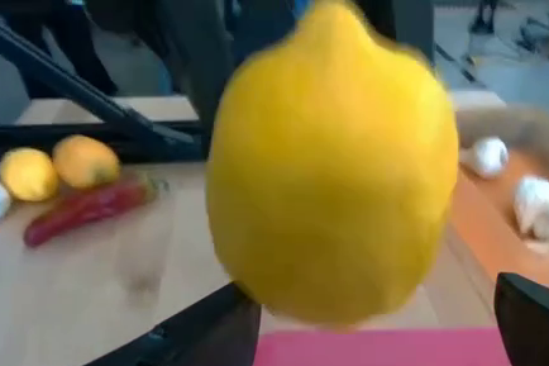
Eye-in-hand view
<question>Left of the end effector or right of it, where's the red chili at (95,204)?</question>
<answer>Left.</answer>
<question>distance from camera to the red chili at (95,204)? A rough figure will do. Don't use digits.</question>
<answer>Four hundred seven millimetres.</answer>
